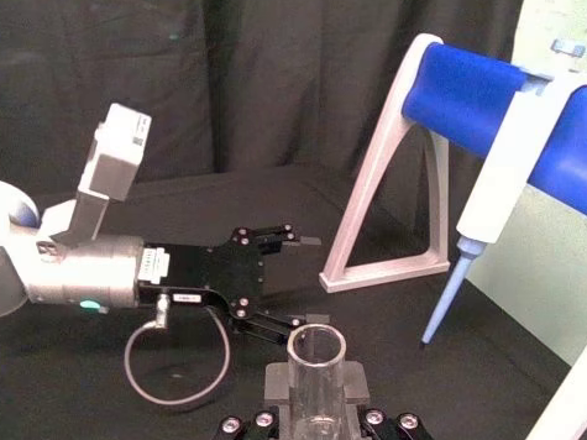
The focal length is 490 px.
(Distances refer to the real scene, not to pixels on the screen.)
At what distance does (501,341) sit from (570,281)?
37.7 cm

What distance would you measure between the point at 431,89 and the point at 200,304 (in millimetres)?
275

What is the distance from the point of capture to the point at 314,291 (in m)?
0.557

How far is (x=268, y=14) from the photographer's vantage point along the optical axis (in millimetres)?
720

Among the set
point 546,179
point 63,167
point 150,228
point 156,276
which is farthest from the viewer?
point 63,167

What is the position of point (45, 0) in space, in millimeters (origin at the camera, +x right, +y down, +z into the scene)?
(-318, -281, 611)

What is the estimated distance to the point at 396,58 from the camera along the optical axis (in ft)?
2.605

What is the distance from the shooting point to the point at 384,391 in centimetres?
43.7

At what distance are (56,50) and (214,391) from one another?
1.658ft

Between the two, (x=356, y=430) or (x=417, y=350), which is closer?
(x=356, y=430)

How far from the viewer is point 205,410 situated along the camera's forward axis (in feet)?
1.322

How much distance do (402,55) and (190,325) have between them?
556 millimetres

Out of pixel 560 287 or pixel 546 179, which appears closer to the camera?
pixel 546 179

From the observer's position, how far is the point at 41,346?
45.2 cm

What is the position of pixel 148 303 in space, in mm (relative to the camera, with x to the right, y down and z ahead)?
(-114, 66, 380)

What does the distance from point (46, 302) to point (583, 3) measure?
0.789 meters

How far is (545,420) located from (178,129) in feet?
2.033

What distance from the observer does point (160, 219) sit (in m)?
0.685

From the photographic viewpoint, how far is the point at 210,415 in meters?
0.398

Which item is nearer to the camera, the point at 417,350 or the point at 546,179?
the point at 546,179

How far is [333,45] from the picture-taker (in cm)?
76.6

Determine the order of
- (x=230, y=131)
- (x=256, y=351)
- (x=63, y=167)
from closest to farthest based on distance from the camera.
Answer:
(x=256, y=351), (x=63, y=167), (x=230, y=131)

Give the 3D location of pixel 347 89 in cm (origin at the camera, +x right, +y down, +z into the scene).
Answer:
(8.9, -21.5, 81.0)
